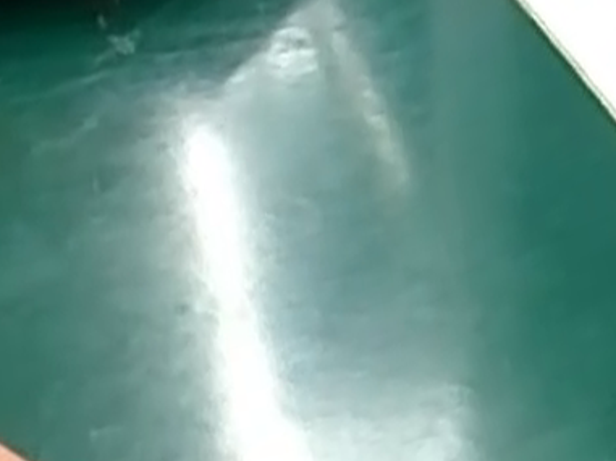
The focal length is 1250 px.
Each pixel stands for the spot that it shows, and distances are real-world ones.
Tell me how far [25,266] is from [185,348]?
0.07 m

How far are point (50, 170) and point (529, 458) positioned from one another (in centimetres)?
21.3

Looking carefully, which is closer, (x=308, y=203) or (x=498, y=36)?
(x=308, y=203)

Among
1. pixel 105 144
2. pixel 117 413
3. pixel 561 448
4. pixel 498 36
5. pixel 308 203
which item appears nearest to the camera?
pixel 561 448

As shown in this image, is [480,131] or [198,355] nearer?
[198,355]

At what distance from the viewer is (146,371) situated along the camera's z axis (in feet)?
1.08

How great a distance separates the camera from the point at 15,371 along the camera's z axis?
0.34 m

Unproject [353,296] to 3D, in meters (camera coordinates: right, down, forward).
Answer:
(0.013, 0.018, 0.347)

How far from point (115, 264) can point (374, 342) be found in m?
0.09

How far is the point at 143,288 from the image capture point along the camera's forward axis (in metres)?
0.36

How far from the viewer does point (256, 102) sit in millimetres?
459

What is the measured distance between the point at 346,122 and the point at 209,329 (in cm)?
11.6

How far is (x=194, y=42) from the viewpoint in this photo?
1.660 feet

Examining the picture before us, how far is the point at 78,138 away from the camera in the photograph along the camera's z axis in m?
0.45

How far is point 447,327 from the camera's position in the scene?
0.33m

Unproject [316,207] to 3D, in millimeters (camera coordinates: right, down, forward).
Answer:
(3, -7, 389)

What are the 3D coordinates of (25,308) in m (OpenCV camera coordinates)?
(-0.081, 0.022, 0.362)

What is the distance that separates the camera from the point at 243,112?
1.490 ft

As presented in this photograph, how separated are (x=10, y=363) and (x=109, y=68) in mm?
179

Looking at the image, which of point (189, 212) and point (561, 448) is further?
point (189, 212)

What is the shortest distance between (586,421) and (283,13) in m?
0.28

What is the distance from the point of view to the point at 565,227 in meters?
0.37

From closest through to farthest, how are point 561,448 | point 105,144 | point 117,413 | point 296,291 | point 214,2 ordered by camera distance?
point 561,448
point 117,413
point 296,291
point 105,144
point 214,2
